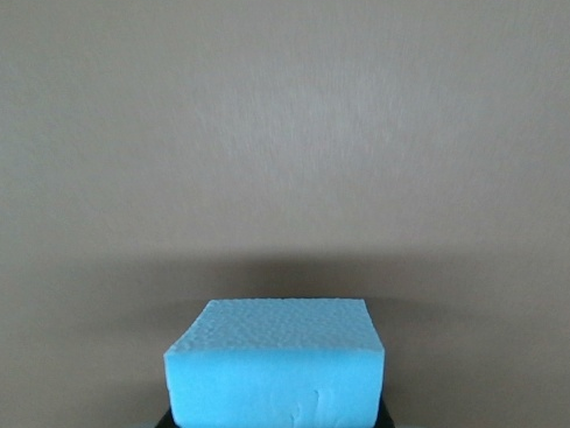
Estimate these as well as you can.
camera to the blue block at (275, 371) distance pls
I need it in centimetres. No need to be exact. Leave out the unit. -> 12
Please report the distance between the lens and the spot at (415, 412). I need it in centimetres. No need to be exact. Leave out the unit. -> 17
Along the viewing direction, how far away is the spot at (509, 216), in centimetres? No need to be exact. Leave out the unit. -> 16
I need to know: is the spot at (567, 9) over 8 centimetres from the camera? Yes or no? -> Yes.
